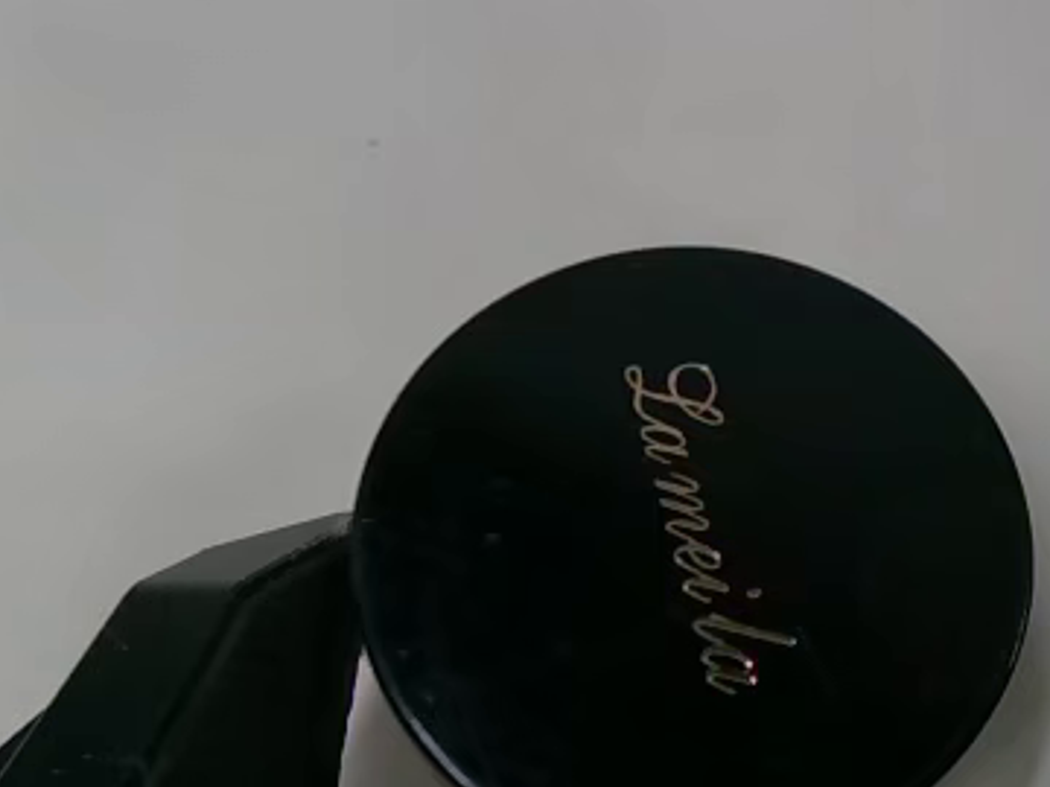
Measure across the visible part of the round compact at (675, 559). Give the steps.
Real size ≈ 4.9 cm
Endpoints: (354, 559), (1031, 559)
Apparent size = 1031 - 354 = 677 px
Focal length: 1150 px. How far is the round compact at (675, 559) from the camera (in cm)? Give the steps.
Distance from the camera = focal length × real size / apparent size = 1150 × 4.9 / 677 = 8.3 cm
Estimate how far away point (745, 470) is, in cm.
8.6
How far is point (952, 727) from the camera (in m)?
0.079
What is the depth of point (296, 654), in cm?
8.1
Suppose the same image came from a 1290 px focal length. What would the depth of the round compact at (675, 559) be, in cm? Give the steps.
Distance from the camera = focal length × real size / apparent size = 1290 × 4.9 / 677 = 9.3 cm
